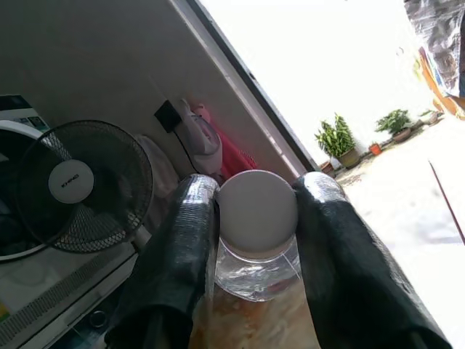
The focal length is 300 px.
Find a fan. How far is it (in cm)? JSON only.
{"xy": [73, 186], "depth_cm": 67.7}
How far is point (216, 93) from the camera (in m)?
0.92
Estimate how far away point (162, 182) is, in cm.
102.4
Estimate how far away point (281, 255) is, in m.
0.10
